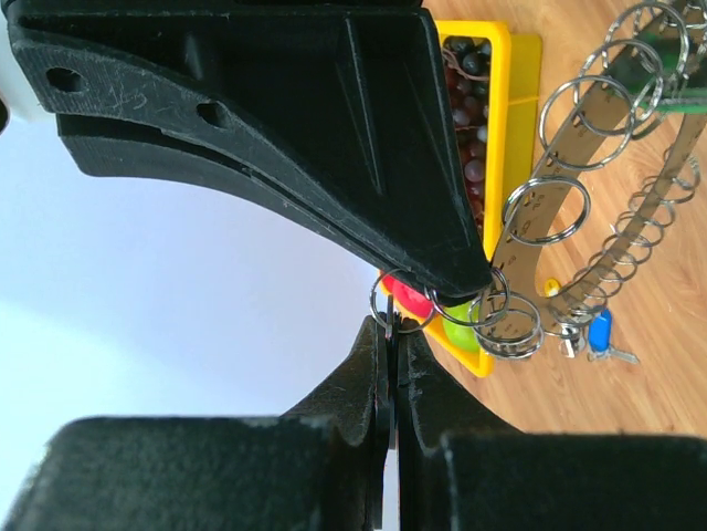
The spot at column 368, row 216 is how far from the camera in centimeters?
12.3 centimetres
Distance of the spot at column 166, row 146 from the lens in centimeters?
13.3 centimetres
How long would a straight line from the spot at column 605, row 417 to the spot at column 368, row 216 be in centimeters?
45.4 centimetres
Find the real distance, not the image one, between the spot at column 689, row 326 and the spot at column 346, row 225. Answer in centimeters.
35.1 centimetres
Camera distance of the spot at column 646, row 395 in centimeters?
40.5 centimetres
